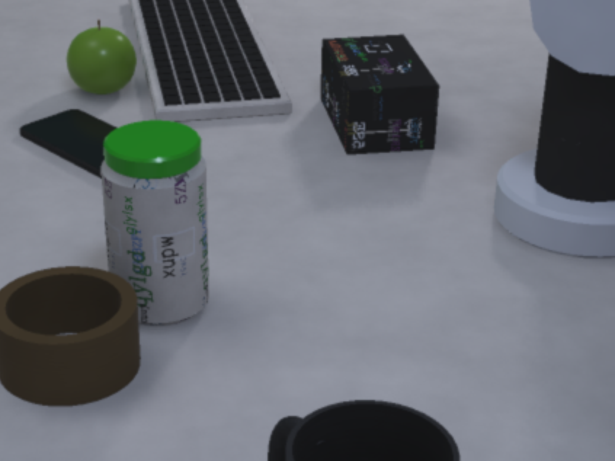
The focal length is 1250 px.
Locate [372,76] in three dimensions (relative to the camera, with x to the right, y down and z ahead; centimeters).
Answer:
(5.8, -13.6, 112.1)

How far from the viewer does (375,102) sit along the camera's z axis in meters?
1.103

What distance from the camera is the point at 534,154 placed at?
1.047 metres

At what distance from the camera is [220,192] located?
105.5 cm

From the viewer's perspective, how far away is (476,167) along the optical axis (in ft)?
3.622

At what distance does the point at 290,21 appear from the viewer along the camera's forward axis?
1.433 metres

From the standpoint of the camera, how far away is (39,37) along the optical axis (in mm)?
1382

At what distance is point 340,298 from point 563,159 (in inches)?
8.12

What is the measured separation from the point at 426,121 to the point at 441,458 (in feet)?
1.837

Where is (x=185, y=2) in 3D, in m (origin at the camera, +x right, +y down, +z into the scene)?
(-0.140, -0.262, 1.437)

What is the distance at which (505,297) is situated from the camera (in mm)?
916

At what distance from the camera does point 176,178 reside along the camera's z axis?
821 millimetres

